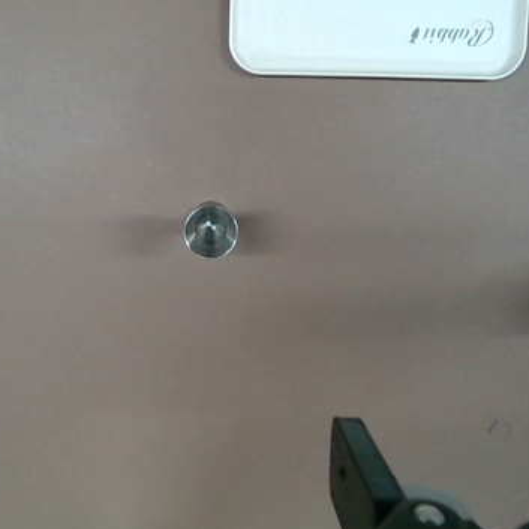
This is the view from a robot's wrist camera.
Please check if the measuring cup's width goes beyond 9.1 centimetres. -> No
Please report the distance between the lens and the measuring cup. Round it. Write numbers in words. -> Sixty-two centimetres
